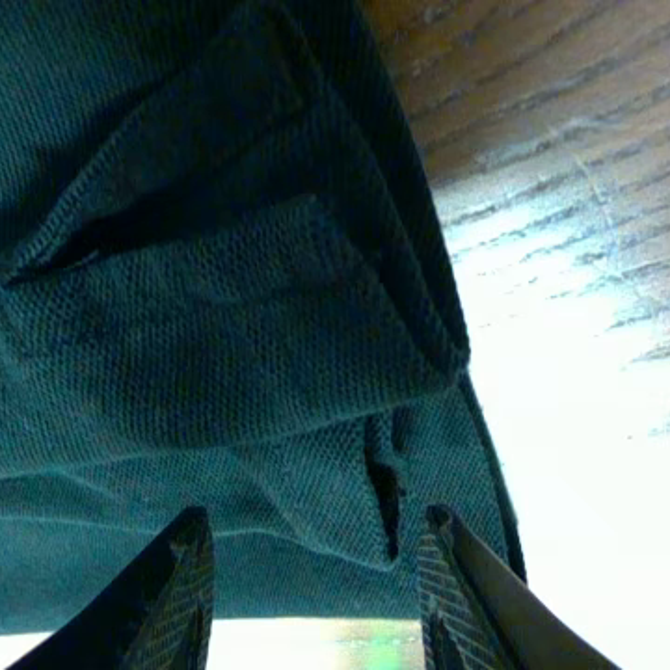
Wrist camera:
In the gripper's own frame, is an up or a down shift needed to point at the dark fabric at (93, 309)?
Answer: Up.
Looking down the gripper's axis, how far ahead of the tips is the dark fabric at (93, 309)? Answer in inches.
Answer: Approx. 0.5 inches.
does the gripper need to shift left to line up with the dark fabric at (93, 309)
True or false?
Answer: true
